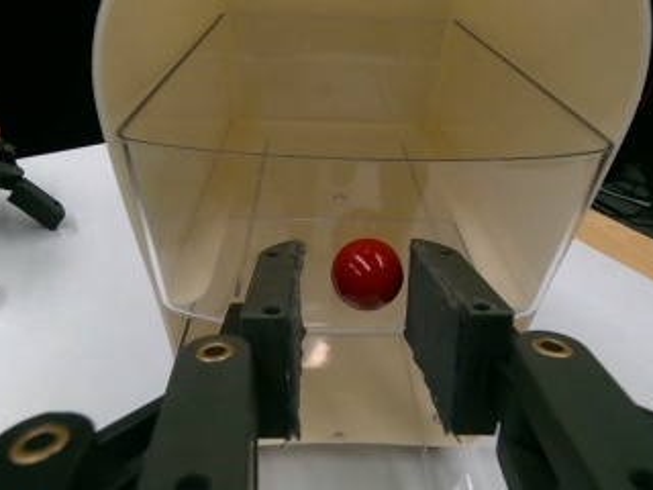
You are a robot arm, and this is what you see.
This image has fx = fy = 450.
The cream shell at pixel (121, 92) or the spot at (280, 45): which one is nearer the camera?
the cream shell at pixel (121, 92)
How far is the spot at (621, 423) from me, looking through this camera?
5.3 centimeters
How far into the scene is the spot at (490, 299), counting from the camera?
7.4 centimeters
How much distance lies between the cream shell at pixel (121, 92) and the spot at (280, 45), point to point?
19.0 centimeters
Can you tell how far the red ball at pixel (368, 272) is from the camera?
9.8 centimeters
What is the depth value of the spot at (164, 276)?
13.4 centimeters
